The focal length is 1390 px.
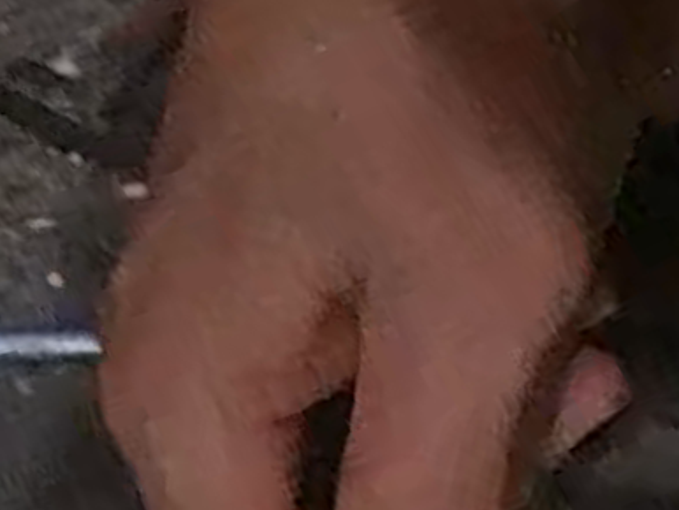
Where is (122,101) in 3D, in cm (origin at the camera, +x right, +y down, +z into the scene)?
(-9.0, -6.4, 57.0)

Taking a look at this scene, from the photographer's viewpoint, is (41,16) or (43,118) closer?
(43,118)

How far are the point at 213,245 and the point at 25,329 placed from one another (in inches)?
13.86

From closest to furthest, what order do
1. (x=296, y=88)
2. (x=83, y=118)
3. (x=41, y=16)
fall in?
1. (x=296, y=88)
2. (x=83, y=118)
3. (x=41, y=16)

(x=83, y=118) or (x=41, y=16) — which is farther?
(x=41, y=16)

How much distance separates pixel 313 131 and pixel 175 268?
1.05 inches

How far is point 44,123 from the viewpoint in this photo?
1.875ft

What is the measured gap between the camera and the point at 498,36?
20.3 centimetres

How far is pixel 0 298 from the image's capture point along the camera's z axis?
0.530 meters

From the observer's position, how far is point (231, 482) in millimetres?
195

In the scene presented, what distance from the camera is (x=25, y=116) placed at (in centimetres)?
57.4

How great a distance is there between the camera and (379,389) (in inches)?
7.52

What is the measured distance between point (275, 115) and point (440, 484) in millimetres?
56

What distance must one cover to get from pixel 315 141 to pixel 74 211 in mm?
389

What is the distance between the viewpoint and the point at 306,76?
19.0 centimetres

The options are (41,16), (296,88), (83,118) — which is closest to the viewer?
(296,88)

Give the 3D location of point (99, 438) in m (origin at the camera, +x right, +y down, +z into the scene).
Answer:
(-0.087, 0.067, 0.501)

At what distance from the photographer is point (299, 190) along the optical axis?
0.186m

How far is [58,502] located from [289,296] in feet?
1.074

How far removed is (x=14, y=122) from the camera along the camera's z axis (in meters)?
0.578

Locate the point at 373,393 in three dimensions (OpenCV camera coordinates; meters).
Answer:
(0.005, 0.019, 0.191)

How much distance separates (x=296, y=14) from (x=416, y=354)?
0.162ft
